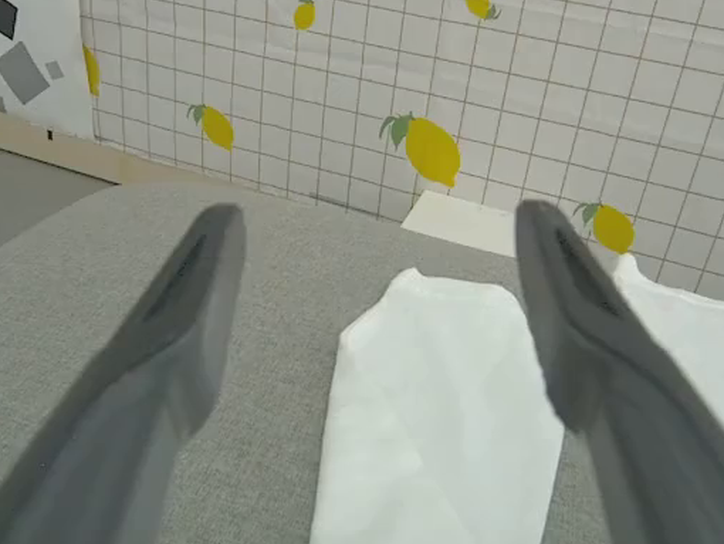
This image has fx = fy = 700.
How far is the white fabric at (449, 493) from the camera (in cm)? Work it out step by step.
Real size ~ 8.8 cm
Edges: (318, 489), (548, 497)
Apparent size = sqrt((548 - 318)**2 + (497 - 489)**2) = 230 px
Depth = focal length * real size / apparent size = 700 * 8.8 / 230 = 26.8 cm
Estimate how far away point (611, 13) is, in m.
0.834
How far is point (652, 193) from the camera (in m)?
0.899
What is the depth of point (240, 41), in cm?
102.9
